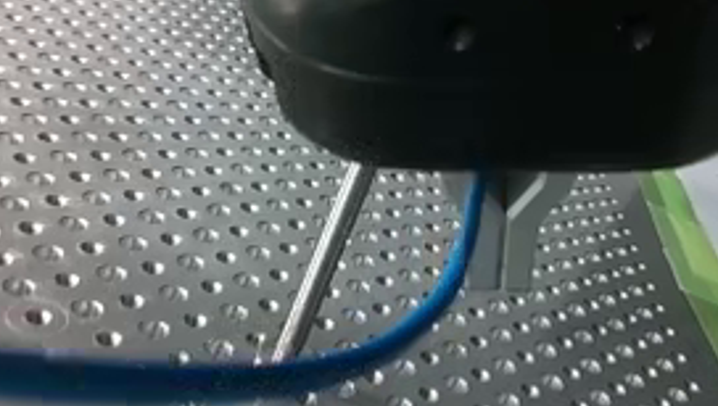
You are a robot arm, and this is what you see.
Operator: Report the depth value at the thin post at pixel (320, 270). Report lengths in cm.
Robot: 23.4 cm
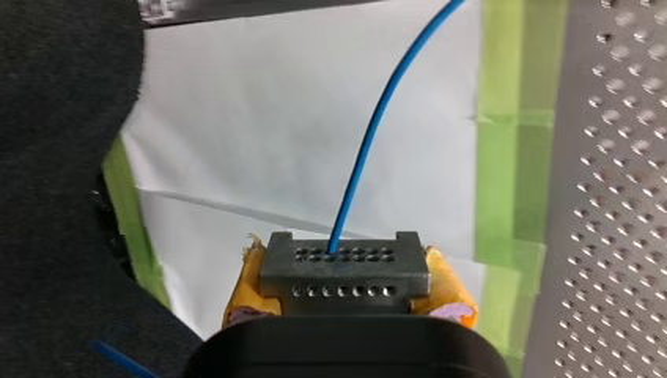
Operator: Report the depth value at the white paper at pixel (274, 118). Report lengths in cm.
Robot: 42.3 cm
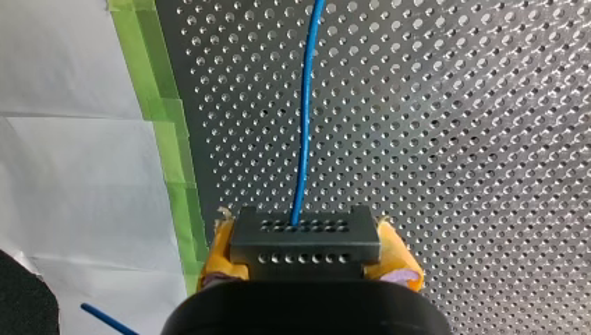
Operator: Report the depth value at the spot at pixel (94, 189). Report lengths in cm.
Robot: 56.5 cm
